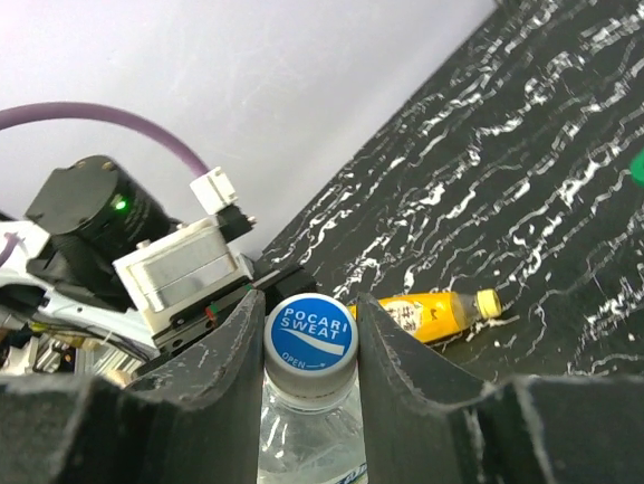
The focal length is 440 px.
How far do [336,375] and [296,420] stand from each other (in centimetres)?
3.3

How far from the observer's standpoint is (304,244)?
807 millimetres

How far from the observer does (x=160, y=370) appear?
0.082m

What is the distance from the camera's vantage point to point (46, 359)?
1.285 meters

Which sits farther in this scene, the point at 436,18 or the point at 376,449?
the point at 436,18

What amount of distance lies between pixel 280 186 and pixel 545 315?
553mm

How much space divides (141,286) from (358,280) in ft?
1.658

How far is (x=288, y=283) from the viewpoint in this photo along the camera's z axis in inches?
9.77

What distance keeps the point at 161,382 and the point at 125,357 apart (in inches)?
41.02

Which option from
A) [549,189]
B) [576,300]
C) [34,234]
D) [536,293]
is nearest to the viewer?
[34,234]

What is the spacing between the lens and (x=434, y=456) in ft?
0.181

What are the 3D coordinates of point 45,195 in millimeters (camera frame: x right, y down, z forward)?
(-164, -28, 256)

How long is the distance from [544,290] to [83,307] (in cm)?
53.8

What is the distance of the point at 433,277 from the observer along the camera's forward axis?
588 mm

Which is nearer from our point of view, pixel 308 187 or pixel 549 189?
pixel 549 189

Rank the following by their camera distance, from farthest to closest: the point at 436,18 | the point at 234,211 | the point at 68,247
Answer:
1. the point at 436,18
2. the point at 68,247
3. the point at 234,211

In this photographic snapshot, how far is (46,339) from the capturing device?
135.6cm

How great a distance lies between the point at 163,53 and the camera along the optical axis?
68.9 centimetres

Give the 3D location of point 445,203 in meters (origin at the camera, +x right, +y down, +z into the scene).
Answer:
(0.181, -0.055, 0.641)

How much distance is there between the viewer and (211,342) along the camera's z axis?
9.8 centimetres

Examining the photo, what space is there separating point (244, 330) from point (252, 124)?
2.415 feet

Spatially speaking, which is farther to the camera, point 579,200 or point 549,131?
point 549,131

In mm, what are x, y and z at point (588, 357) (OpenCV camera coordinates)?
(261, 113, 424)
